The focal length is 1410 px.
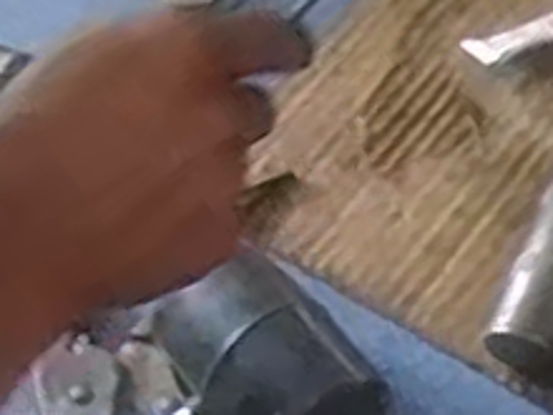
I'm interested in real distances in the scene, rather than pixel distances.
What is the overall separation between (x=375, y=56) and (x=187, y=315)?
0.186m

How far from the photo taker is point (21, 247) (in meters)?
0.434

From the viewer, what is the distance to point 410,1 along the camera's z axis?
2.286 feet

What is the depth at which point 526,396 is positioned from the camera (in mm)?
576

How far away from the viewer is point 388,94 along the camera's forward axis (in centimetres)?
67.1

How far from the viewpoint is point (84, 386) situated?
1.946 ft

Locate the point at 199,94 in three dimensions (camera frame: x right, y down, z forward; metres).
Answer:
(-0.023, -0.034, 0.443)

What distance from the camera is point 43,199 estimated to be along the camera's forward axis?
1.418 feet

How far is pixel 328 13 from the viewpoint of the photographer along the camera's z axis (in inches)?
28.13

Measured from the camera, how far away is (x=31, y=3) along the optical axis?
731mm

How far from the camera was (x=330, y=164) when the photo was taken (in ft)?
2.144

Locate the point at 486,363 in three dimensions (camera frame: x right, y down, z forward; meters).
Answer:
(0.088, 0.066, 0.586)

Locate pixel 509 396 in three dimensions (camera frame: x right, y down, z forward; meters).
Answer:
(0.096, 0.079, 0.578)
